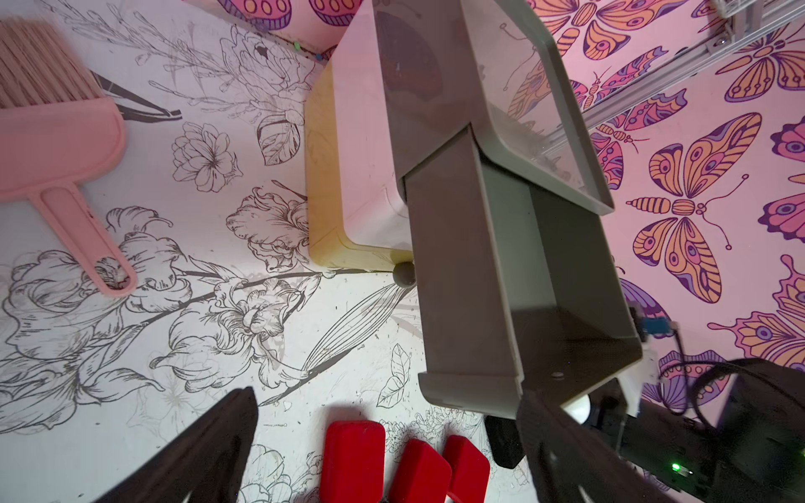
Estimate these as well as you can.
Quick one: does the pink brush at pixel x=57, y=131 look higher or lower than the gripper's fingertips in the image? Higher.
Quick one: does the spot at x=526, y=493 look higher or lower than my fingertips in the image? Lower.
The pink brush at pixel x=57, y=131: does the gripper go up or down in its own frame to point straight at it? Up.
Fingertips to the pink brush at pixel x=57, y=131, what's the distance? 28.2 centimetres.
